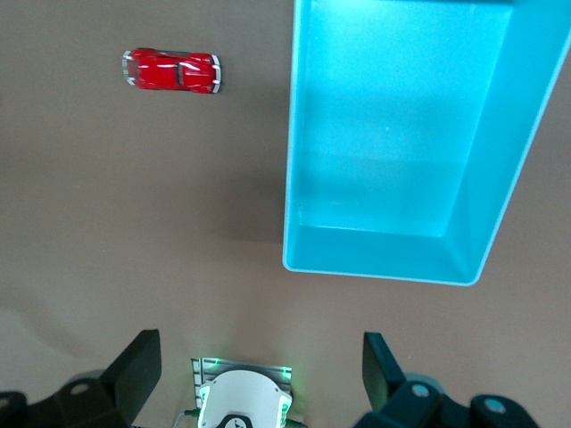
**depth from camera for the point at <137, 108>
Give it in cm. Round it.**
Around 45 cm

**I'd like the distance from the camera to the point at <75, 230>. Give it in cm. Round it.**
Around 55 cm

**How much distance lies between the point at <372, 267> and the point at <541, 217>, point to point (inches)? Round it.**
Around 10 in

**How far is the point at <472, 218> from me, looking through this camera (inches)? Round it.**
Around 17 in

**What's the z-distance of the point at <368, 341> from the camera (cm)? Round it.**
Around 14 cm

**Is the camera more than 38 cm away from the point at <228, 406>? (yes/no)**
Yes

